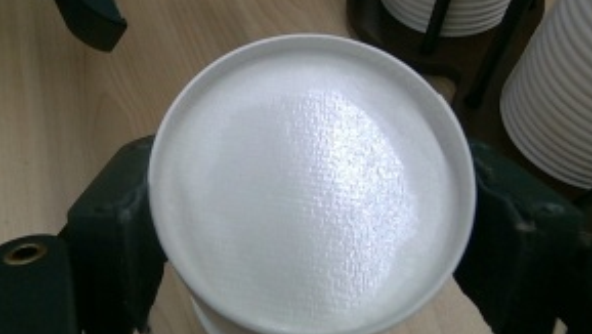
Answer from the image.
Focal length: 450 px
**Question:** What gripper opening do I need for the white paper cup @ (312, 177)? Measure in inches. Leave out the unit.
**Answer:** 2.2

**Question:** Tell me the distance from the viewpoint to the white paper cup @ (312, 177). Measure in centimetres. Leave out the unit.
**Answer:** 8.2

